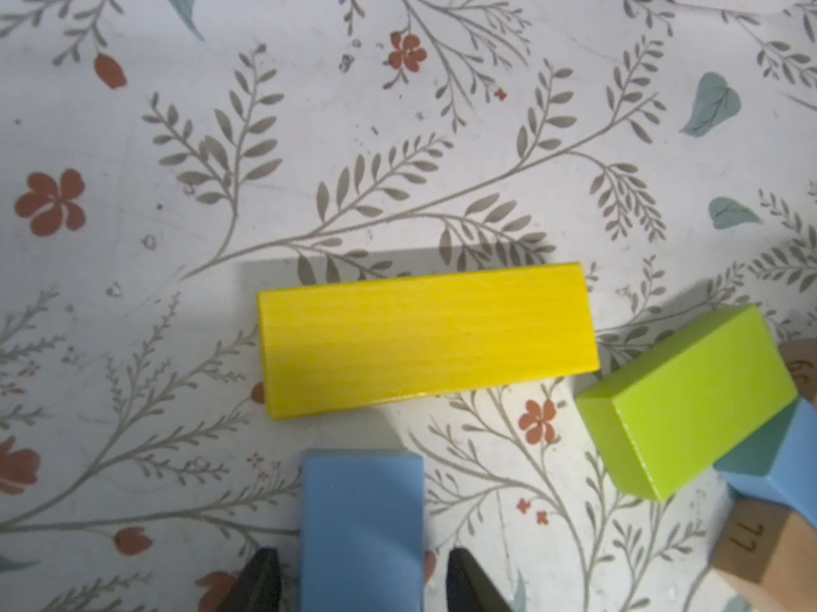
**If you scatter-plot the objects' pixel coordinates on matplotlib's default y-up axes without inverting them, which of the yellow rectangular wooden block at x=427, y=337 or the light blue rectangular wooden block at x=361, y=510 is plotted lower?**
The yellow rectangular wooden block

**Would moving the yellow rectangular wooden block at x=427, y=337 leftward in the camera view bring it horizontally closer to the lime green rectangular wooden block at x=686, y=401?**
No

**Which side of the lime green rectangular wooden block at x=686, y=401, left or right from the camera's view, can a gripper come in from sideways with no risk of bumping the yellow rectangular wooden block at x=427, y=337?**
Right

